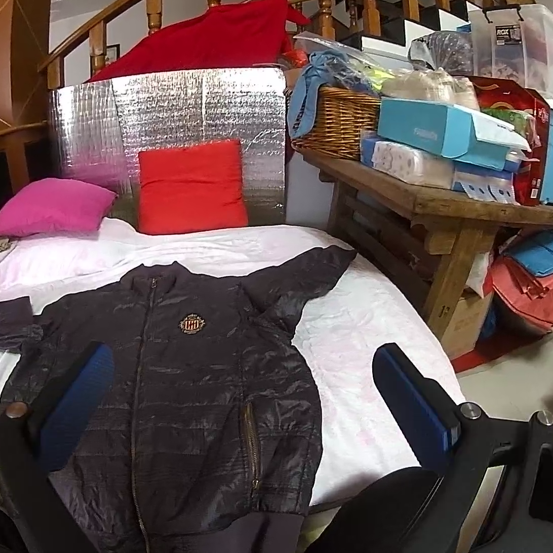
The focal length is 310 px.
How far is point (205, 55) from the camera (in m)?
1.05
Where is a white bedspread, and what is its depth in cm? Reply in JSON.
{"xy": [365, 314], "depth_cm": 59.8}
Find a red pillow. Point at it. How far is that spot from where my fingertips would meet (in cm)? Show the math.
Where the fingertips would meet: at (242, 336), depth ≈ 12.9 cm
Red pillow: at (191, 188), depth ≈ 112.2 cm
Ahead = object depth - fingertip depth = 112.2 - 12.9 = 99.3 cm
Right of the fingertips ≈ -17.9 cm
Down from the fingertips ≈ -26.5 cm
Distance = √(ahead² + right² + down²) = √(99.3² + (-17.9)² + (-26.5)²) = 104.3 cm
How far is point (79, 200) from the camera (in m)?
0.88
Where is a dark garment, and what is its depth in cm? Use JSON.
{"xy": [205, 433], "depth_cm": 35.6}
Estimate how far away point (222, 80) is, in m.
1.09
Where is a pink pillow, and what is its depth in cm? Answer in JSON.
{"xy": [50, 204], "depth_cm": 81.6}
